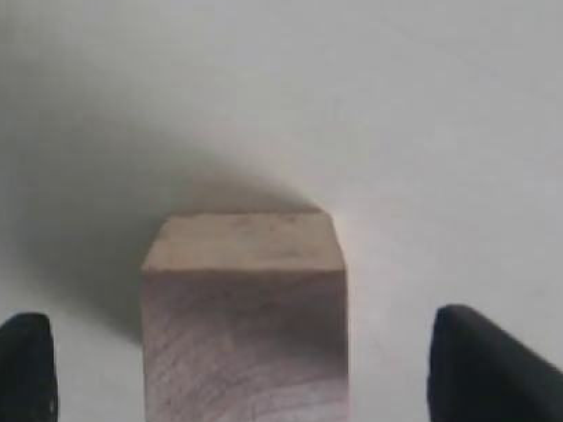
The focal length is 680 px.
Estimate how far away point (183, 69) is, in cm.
15.8
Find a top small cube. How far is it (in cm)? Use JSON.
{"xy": [216, 242], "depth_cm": 14.0}
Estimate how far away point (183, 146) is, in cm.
16.1
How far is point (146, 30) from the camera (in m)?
0.157
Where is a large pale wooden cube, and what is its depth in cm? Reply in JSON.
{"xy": [244, 290], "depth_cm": 12.3}
